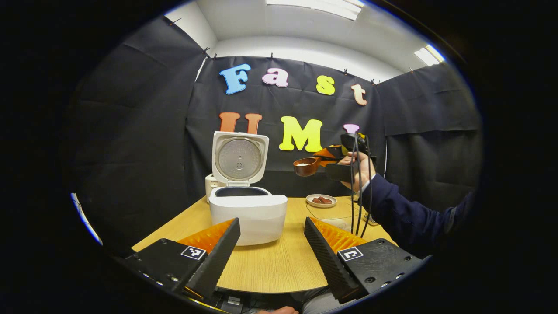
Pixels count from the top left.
Please identify which of the point at [239, 73] and the point at [238, 185] is nearest the camera. the point at [238, 185]
Could you figure out which of the point at [172, 224] and the point at [269, 65] is farther away? the point at [269, 65]
Determine whether the point at [376, 154] is located at a distance greater than 250 cm from the camera. no
Which one is farther, camera-wise: the point at [238, 72] or the point at [247, 235]? the point at [238, 72]
